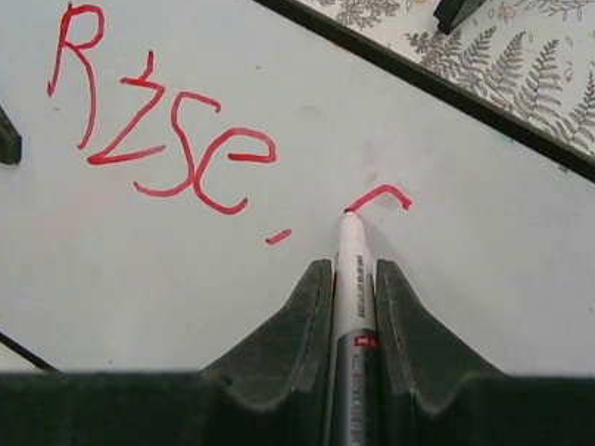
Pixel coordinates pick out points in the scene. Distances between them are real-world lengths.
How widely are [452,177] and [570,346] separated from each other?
0.064 meters

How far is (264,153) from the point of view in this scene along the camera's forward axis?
0.642 feet

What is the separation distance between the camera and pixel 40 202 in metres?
0.246

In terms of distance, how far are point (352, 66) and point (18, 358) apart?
25.8 cm

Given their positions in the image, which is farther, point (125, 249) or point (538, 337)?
point (125, 249)

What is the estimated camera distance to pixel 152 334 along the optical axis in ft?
0.793

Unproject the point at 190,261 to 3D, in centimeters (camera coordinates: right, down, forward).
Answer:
(-3.9, 1.4, 22.3)

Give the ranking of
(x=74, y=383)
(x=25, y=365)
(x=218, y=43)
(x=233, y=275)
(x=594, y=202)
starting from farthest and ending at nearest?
(x=25, y=365)
(x=233, y=275)
(x=218, y=43)
(x=594, y=202)
(x=74, y=383)

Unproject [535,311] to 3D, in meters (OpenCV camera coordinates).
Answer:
(0.073, 0.027, 0.172)

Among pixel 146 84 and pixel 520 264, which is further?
pixel 146 84

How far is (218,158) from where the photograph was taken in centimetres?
20.3

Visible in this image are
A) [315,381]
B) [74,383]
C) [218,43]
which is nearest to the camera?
[74,383]

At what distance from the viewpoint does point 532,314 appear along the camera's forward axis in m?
0.173

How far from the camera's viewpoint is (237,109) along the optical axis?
0.194 meters

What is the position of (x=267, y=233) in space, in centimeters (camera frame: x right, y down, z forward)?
(-1.0, 0.3, 20.6)

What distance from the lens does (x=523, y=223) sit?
16.7 centimetres

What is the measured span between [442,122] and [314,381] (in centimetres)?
11.0

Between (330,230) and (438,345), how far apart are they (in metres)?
0.106

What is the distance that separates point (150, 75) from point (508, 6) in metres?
0.237

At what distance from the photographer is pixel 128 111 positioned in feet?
0.696

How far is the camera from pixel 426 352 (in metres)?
0.088
